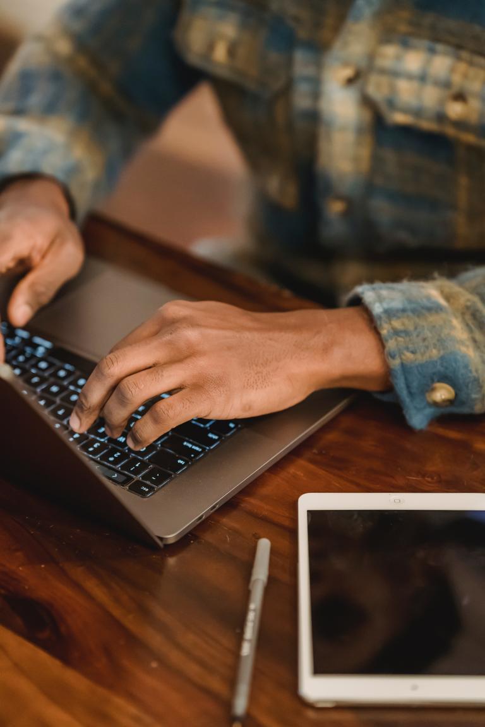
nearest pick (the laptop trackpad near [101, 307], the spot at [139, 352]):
the spot at [139, 352]
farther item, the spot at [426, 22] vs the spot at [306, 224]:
the spot at [306, 224]
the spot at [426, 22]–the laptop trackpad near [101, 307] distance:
325mm
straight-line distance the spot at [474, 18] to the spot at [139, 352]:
373mm
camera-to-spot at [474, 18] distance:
845mm
